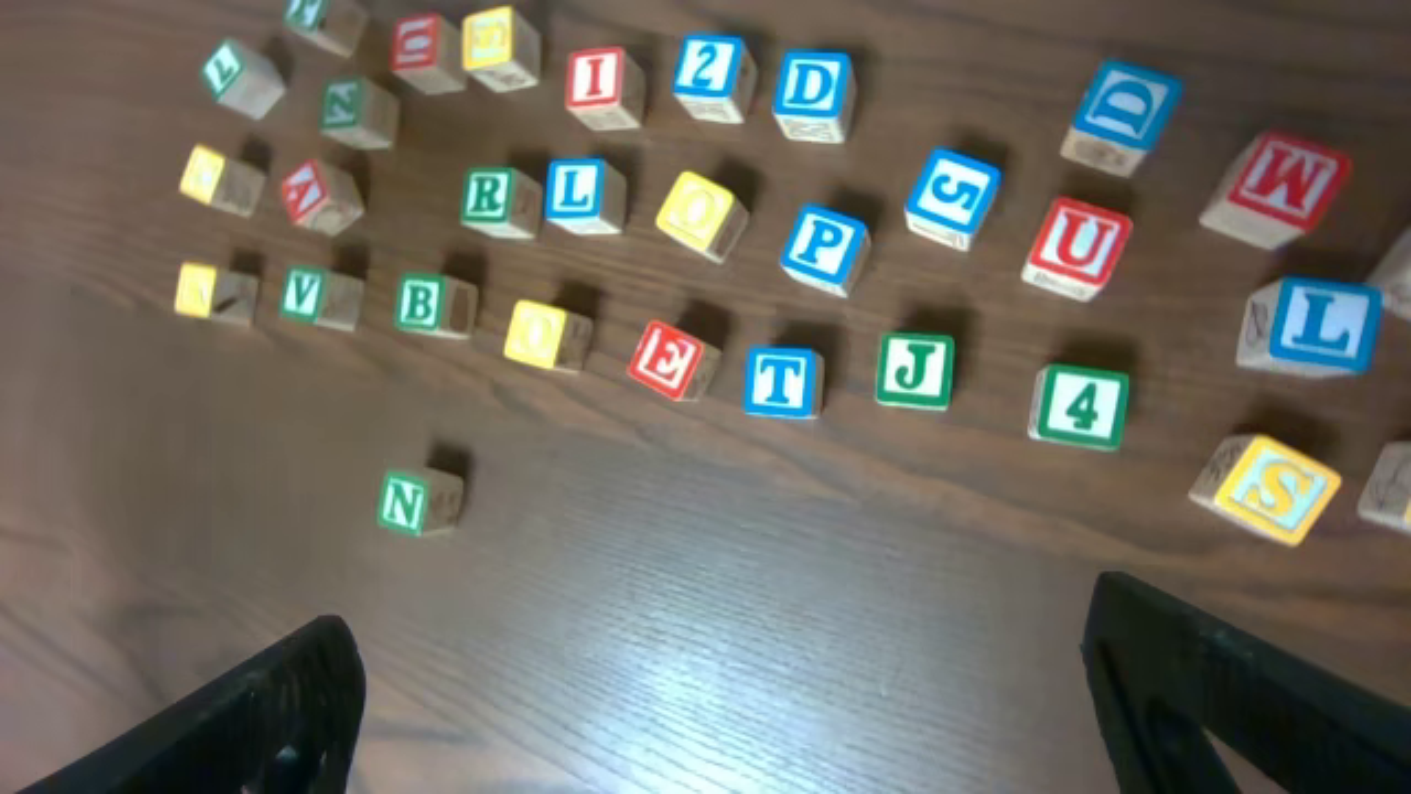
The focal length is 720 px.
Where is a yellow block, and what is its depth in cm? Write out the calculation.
Pixel: (536, 323)
Endpoints: (527, 362), (543, 304)
Size in the image = √((543 − 527)² + (362 − 304)²) = 60 px
Real size ≈ 3.0 cm
Distance = focal length × real size / size in the image = 720 × 3.0 / 60 = 36.0 cm
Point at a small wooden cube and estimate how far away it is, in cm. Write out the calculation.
Pixel: (1262, 486)
Endpoints: (1244, 528), (1286, 445)
Size in the image = √((1286 − 1244)² + (528 − 445)²) = 93 px
Real size ≈ 3.3 cm
Distance = focal length × real size / size in the image = 720 × 3.3 / 93 = 25.5 cm
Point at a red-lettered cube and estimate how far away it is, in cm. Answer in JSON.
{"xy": [1286, 177], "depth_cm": 26.0}
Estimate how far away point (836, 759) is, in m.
0.33
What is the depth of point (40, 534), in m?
0.52
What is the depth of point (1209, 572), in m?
0.29
